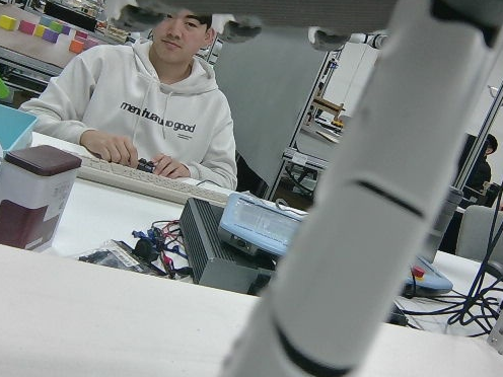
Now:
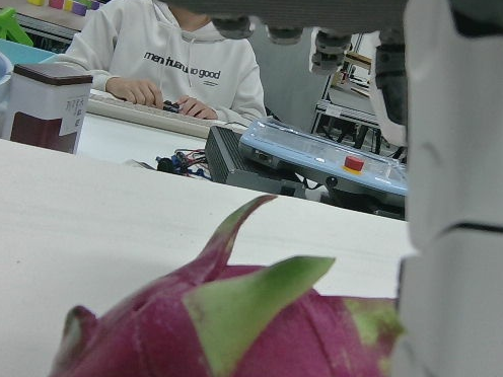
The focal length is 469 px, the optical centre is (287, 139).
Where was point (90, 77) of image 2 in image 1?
[79, 162]
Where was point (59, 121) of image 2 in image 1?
[44, 208]
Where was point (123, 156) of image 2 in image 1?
[99, 230]
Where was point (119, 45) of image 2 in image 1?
[96, 93]
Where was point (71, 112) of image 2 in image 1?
[57, 198]
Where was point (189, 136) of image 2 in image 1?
[162, 200]
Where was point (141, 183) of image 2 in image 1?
[130, 293]
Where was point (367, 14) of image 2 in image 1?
on the gripper
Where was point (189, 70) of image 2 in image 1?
[164, 122]
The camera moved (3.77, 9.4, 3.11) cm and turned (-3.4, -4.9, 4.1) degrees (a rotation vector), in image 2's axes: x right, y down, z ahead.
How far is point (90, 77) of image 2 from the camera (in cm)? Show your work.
Same point in image 1: (79, 162)
Lens distortion: small
Without the rotation = (79, 162) rotated by (3.4, 4.9, -4.1) degrees = (127, 147)
Disparity in y = 147 − 77 = 70 px
Pixels from centre = 147 − 139 = 8 px
Depth = (focal length × move down − pixels from centre × move ahead) ÷ disparity = (469 × 9.4 − 8 × 3.11) ÷ 70 = (4408.6 − 24.88) ÷ 70 = 4383.72 ÷ 70 = 62.6 cm
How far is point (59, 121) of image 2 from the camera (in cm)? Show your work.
Same point in image 1: (44, 208)
Lens distortion: small
Without the rotation = (44, 208) rotated by (3.4, 4.9, -4.1) degrees = (99, 193)
Disparity in y = 193 − 121 = 72 px
Pixels from centre = 193 − 139 = 54 px
Depth = (focal length × move down − pixels from centre × move ahead) ÷ disparity = (469 × 9.4 − 54 × 3.11) ÷ 72 = (4408.6 − 167.94) ÷ 72 = 4240.66 ÷ 72 = 58.9 cm
